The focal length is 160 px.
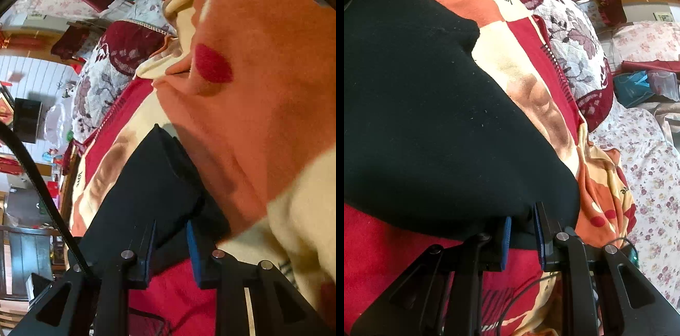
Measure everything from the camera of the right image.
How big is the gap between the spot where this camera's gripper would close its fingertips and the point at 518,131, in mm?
68

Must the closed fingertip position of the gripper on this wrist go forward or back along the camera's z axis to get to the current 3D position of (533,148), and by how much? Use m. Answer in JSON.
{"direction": "forward", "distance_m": 0.028}

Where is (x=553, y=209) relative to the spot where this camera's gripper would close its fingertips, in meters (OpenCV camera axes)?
(0.046, 0.018, 0.065)

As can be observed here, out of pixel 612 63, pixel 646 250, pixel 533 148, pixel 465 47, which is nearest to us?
pixel 465 47

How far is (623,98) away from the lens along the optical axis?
783 mm

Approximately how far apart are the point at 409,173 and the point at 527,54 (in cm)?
24.3

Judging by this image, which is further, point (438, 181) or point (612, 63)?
point (612, 63)

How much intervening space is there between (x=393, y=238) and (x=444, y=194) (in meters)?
0.050

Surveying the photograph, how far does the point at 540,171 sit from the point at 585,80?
0.366 metres

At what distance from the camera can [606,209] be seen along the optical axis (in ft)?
1.133

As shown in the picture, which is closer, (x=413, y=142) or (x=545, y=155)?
(x=413, y=142)

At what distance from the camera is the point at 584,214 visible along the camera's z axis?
32.0 cm

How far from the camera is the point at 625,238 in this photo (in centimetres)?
32.4

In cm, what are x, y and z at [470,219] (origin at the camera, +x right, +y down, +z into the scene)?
(-2.9, 3.5, 10.3)

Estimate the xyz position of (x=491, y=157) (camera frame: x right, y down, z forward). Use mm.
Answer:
(-14, -8, 113)

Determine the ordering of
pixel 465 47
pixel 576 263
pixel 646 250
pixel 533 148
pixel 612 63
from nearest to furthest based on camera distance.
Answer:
pixel 576 263
pixel 465 47
pixel 533 148
pixel 646 250
pixel 612 63

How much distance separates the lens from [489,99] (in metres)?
0.105

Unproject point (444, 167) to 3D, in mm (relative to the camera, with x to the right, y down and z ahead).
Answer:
(-38, -1, 84)

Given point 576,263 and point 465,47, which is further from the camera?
point 465,47

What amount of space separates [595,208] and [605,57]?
0.654 m

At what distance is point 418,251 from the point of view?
0.285 feet

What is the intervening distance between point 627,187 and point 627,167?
118mm

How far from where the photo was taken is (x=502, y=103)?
0.383 ft

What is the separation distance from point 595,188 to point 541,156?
0.960 feet

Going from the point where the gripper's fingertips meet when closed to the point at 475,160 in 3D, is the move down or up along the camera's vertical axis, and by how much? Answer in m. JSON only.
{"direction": "up", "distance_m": 0.040}

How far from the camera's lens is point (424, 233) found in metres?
0.091

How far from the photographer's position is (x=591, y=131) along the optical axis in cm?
48.5
